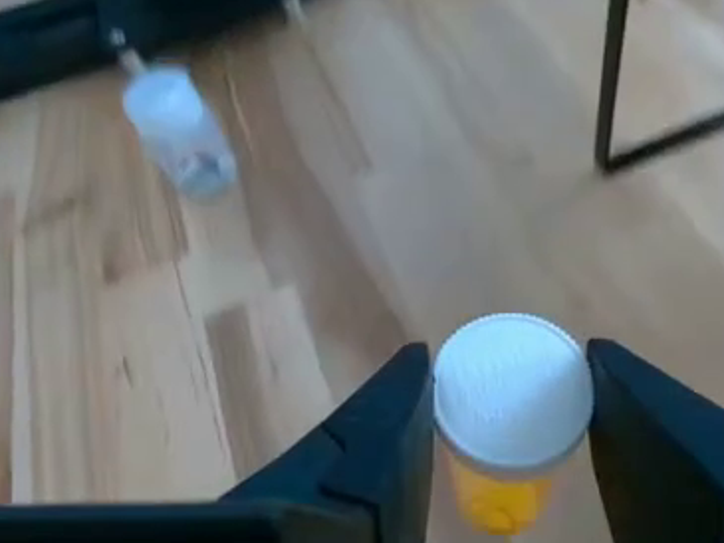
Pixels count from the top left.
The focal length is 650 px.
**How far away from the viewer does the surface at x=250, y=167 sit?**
14.0 inches.

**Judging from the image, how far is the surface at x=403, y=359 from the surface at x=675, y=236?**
8.7 inches.

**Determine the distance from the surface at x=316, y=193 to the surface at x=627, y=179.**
6.1 inches.

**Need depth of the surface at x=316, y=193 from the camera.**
13.2 inches.

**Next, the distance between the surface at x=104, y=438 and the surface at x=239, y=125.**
7.2 inches.

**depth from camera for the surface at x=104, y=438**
11.1 inches.

